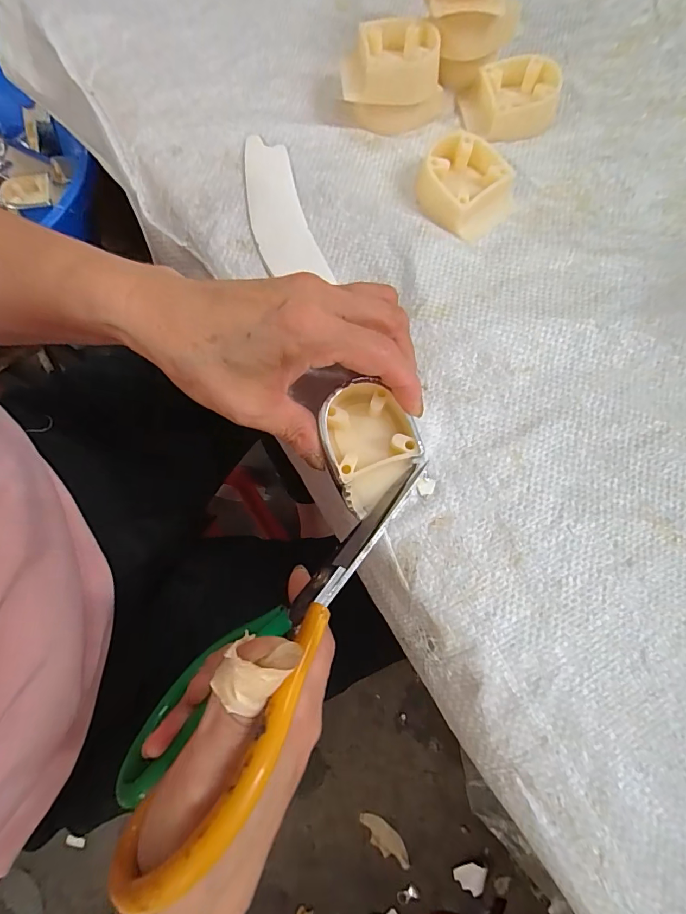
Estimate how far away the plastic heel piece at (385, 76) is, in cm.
28.1
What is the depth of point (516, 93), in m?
0.275
